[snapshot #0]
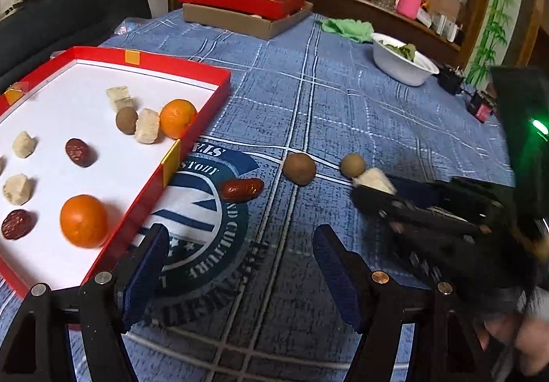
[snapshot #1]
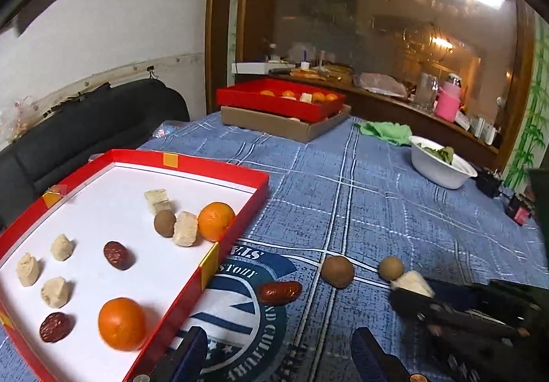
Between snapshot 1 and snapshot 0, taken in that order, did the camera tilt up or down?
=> down
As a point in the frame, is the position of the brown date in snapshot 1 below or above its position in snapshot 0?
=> below
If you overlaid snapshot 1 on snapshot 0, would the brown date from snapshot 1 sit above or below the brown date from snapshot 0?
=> below
